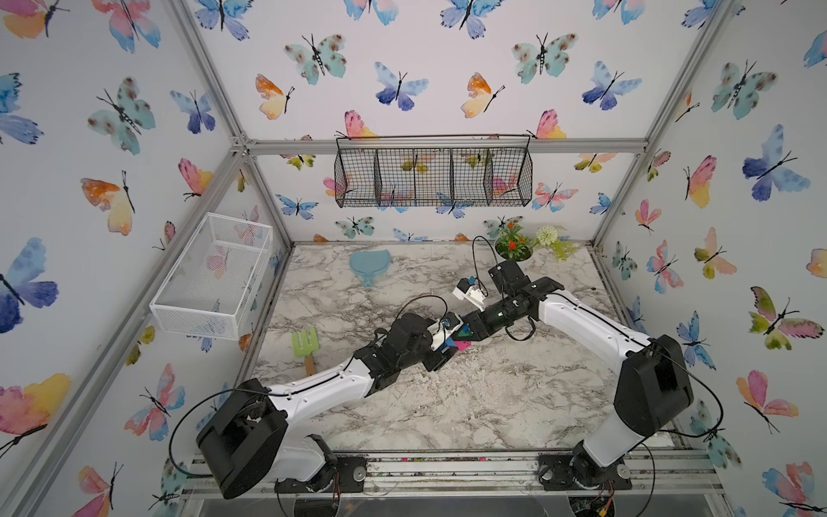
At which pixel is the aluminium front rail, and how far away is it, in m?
(455, 475), 0.762 m
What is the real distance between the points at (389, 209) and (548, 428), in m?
0.833
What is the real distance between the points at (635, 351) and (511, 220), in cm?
79.5
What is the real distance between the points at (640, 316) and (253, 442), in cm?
109.6
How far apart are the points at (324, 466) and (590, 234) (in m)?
1.153
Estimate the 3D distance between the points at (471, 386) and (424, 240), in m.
0.603
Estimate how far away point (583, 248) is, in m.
1.228
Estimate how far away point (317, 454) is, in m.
0.622
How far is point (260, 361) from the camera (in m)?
0.936
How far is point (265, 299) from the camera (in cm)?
113.4
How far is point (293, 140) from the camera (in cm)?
96.0
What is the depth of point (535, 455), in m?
0.787
